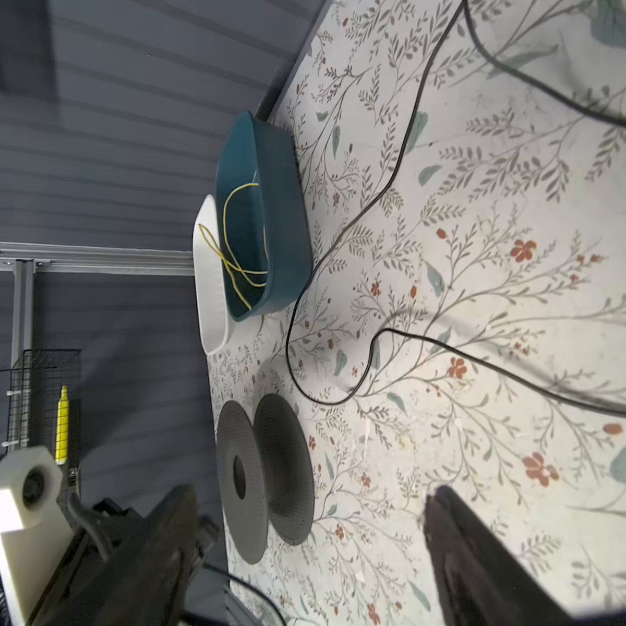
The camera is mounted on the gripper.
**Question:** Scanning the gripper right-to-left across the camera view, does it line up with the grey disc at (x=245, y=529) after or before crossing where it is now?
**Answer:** after

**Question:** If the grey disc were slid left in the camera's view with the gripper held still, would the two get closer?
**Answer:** no

